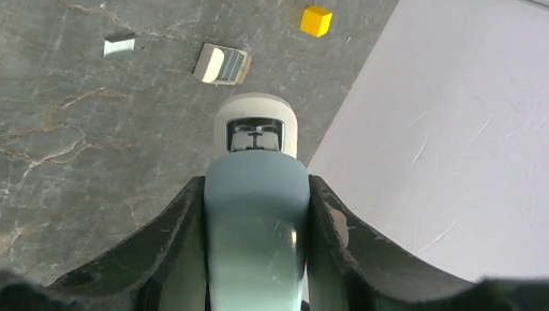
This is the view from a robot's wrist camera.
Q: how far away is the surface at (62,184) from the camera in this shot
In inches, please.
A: Approximately 12.1 inches
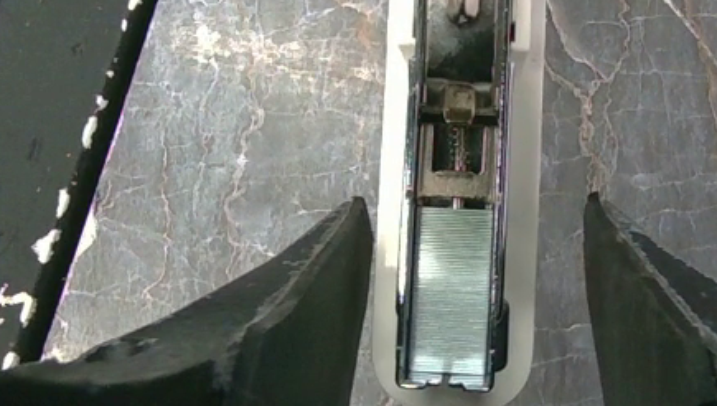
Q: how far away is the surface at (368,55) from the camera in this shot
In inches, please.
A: Approximately 8.2 inches
